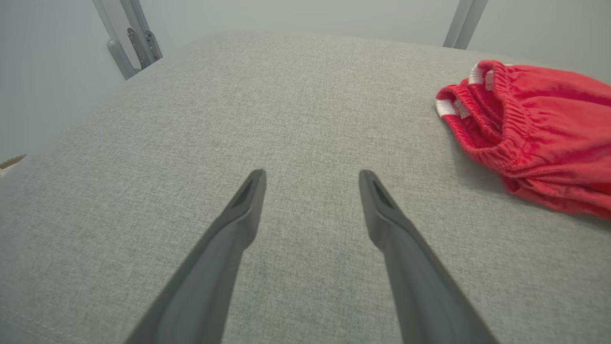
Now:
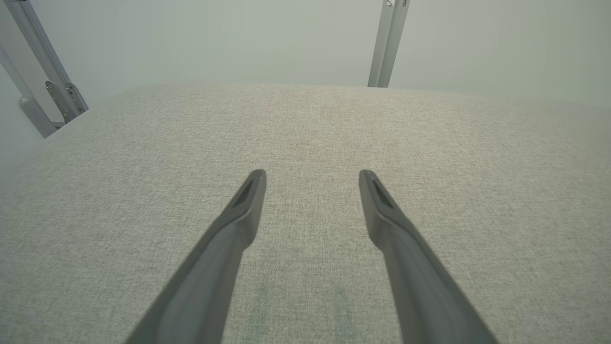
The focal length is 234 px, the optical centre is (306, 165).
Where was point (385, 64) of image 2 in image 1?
[470, 18]
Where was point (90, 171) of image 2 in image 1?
[198, 89]
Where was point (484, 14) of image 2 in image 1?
out of view
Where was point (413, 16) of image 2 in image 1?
out of view
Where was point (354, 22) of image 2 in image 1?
out of view
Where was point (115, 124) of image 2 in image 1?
[211, 55]
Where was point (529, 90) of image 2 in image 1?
out of view
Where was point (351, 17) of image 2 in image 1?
out of view
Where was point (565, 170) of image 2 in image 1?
out of view
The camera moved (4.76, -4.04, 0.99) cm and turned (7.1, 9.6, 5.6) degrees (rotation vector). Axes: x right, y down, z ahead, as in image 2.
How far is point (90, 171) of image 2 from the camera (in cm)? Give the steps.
Match in image 1: (198, 89)
Lens distortion: too large to triangulate
Depth by eye ≈ 20.7 cm
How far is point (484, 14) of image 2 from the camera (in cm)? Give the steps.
Match in image 1: out of view, so can't triangulate
Depth by eye ≈ 58.1 cm
